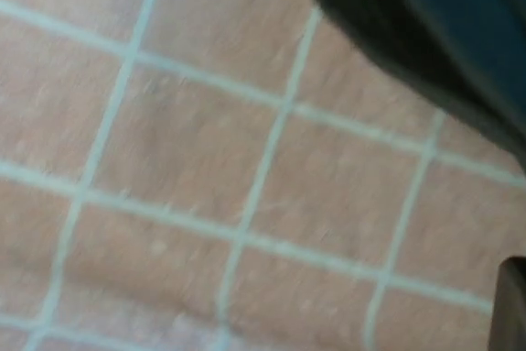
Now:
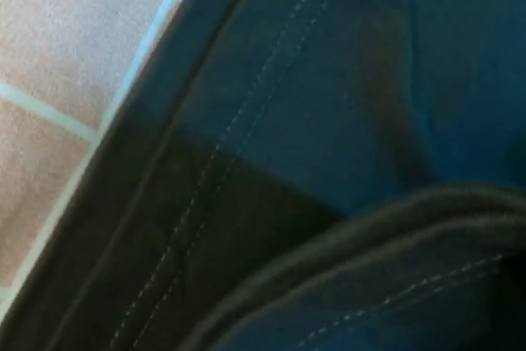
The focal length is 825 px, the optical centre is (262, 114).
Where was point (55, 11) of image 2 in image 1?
out of view
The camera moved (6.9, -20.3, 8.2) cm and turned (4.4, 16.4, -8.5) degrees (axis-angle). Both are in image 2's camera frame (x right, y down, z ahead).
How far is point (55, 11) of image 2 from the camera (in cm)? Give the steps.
In image 1: out of view, so can't triangulate
Estimated depth: about 17.1 cm
